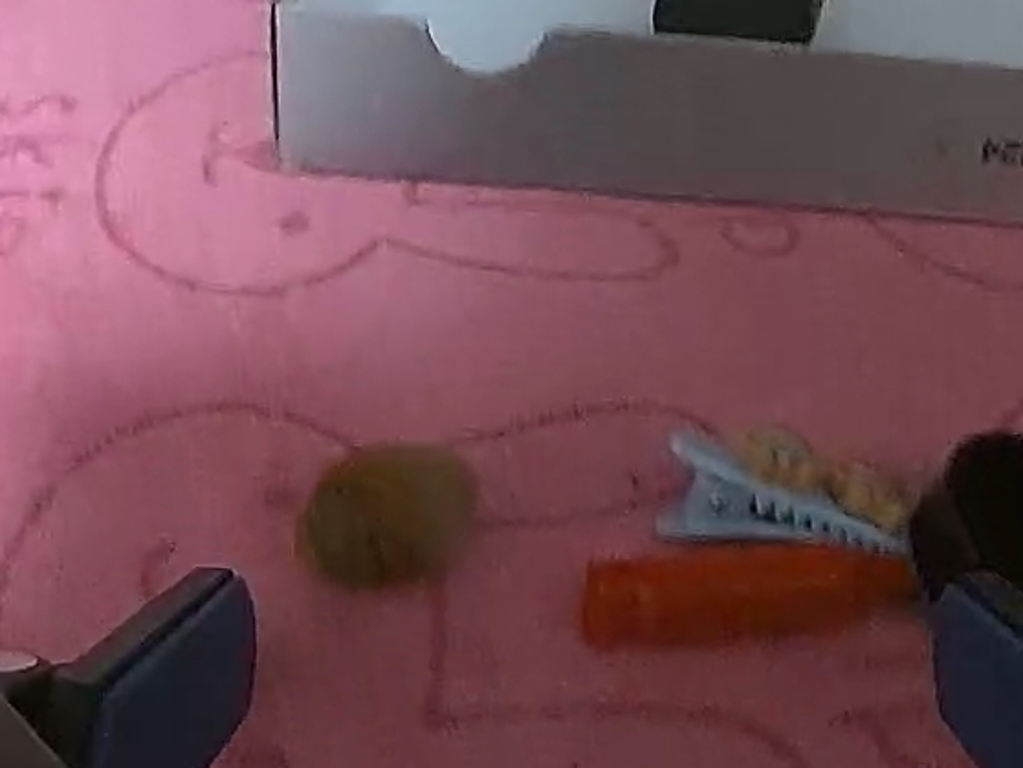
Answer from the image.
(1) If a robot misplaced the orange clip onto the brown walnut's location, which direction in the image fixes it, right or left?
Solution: right
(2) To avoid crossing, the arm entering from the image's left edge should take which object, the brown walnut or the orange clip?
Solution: the brown walnut
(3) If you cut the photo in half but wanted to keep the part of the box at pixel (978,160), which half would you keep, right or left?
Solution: right
